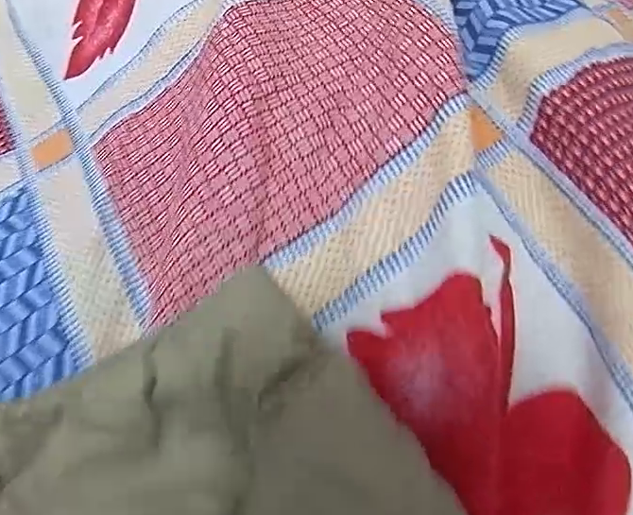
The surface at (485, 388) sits 15.0 cm from the camera.
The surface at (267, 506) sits 11.7 cm from the camera.
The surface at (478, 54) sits 20.8 cm from the camera.
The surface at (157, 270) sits 18.2 cm from the camera.
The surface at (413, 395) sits 15.2 cm from the camera.
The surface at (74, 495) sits 11.9 cm from the camera.
